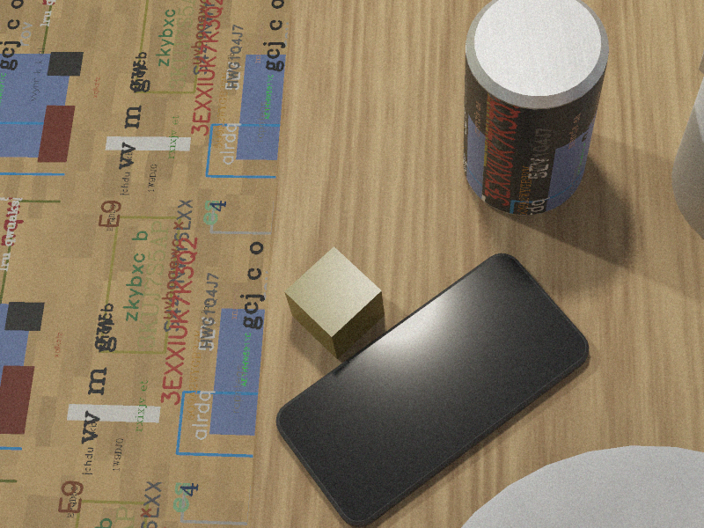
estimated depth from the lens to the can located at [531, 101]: 22.5 in
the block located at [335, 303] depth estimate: 24.8 in
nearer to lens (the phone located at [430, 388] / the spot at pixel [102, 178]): the phone located at [430, 388]
